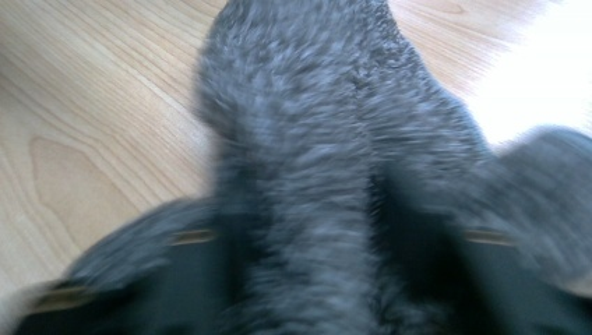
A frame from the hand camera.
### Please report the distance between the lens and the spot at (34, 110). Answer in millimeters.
Its depth is about 139 mm.

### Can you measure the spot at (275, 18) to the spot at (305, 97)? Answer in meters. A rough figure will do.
About 0.07 m apart.

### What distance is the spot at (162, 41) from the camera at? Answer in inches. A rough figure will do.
7 in.

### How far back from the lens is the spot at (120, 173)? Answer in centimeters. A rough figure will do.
The spot at (120, 173) sits about 12 cm away.

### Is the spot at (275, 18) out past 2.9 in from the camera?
Yes.

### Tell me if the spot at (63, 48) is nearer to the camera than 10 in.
Yes.

